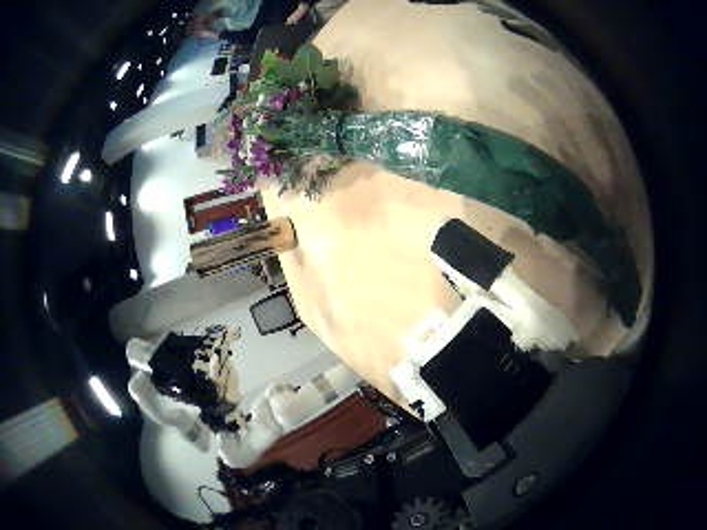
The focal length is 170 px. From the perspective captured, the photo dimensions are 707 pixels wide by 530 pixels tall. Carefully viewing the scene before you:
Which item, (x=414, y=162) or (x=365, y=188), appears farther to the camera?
(x=365, y=188)

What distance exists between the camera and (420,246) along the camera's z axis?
163 mm

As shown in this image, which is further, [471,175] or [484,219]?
[484,219]

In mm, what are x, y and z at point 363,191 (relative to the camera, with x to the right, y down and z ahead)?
(20, -89, 204)

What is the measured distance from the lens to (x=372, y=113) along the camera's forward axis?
0.08 meters

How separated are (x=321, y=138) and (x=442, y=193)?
0.11m

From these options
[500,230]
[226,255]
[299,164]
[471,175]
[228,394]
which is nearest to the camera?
[471,175]

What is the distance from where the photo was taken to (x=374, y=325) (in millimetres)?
281

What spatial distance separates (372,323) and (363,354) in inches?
5.09

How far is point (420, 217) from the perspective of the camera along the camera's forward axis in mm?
153

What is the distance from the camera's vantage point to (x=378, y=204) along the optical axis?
0.19 meters

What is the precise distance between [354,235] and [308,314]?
1.691 feet

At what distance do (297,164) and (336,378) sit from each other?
56.1 centimetres

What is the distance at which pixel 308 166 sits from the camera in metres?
0.16

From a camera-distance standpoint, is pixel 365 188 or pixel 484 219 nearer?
pixel 484 219

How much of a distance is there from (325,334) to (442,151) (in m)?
0.59

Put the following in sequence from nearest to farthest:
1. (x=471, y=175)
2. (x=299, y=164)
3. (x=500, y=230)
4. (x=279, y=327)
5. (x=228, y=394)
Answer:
(x=471, y=175) < (x=500, y=230) < (x=299, y=164) < (x=228, y=394) < (x=279, y=327)

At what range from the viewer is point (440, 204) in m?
0.13

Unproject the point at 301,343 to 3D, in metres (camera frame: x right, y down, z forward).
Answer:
(-0.693, 1.229, 2.284)

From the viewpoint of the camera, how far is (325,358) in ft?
7.09

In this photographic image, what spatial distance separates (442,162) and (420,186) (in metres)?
0.08

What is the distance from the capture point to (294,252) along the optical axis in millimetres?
525

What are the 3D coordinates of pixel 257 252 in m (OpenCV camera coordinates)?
(-0.240, -0.021, 0.408)
